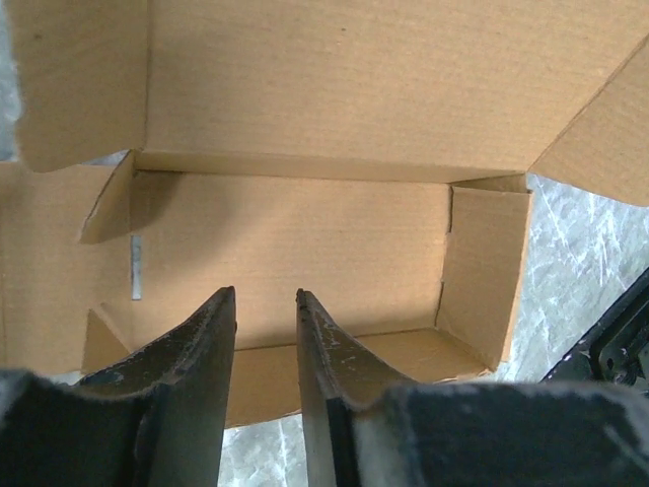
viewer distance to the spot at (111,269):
0.188 m
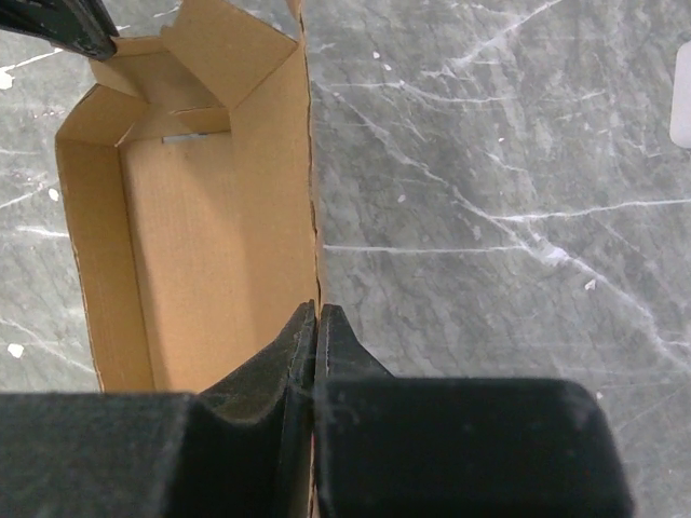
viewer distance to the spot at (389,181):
0.306 m
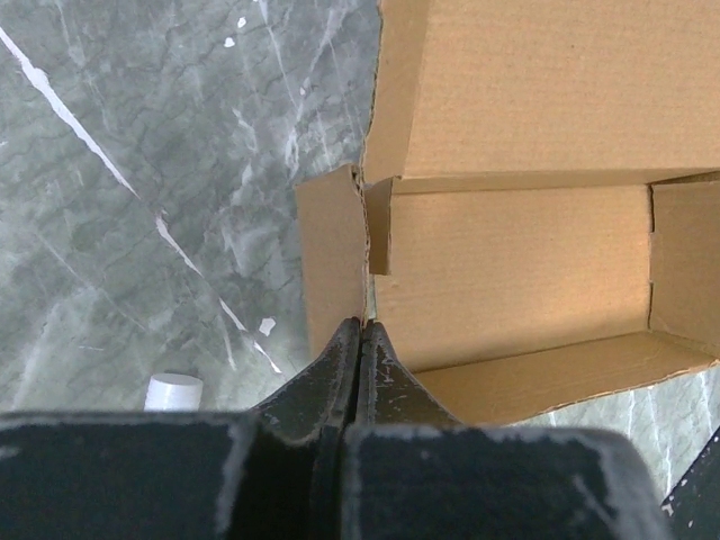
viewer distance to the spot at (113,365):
0.195 m
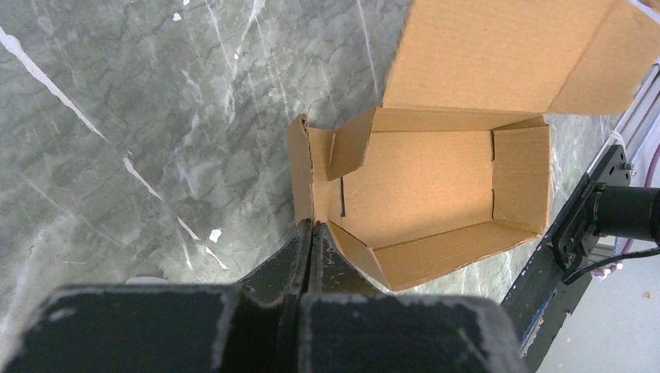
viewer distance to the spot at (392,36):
0.254 m
